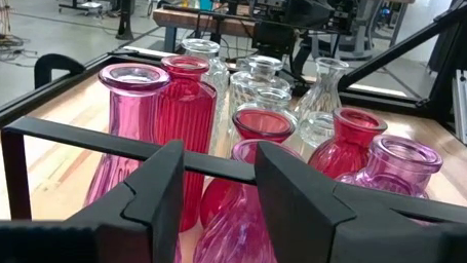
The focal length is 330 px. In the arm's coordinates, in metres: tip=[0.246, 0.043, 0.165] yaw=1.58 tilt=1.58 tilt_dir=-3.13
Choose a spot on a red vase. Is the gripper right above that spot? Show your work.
Red vase: pixel (339, 157)
Spot straight below the gripper: (222, 173)
Offset right in the picture ≈ 0.096 m
Offset up in the picture ≈ 0.107 m
Picture right, in the arm's axes = (cos(yaw), sin(yaw)) = (cos(1.58), sin(1.58)) = (-0.009, 1.000)
Picture up, in the arm's axes = (-sin(yaw), cos(yaw)) = (-1.000, -0.009)
Move = offset right × picture right + offset up × picture up = 0.096 × (-0.009, 1.000) + 0.107 × (-1.000, -0.009) = (-0.108, 0.095) m
Goal = tip + move = (0.246, 0.043) + (-0.108, 0.095) = (0.138, 0.138) m
Length of the move = √((-0.108)² + 0.095²) = 0.144 m
Lined up (within 0.02 m)? 0.144 ≥ 0.02, so no
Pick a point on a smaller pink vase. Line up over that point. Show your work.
Smaller pink vase: pixel (402, 161)
Spot straight below the gripper: (222, 173)
Offset right in the picture ≈ 0.085 m
Offset up in the picture ≈ 0.034 m
Picture right, in the arm's axes = (cos(yaw), sin(yaw)) = (cos(1.58), sin(1.58)) = (-0.009, 1.000)
Picture up, in the arm's axes = (-sin(yaw), cos(yaw)) = (-1.000, -0.009)
Move = offset right × picture right + offset up × picture up = 0.085 × (-0.009, 1.000) + 0.034 × (-1.000, -0.009) = (-0.035, 0.085) m
Goal = tip + move = (0.246, 0.043) + (-0.035, 0.085) = (0.211, 0.128) m
Length of the move = √((-0.035)² + 0.085²) = 0.092 m
Lined up before the move (within 0.02 m)? 0.092 ≥ 0.02, so no
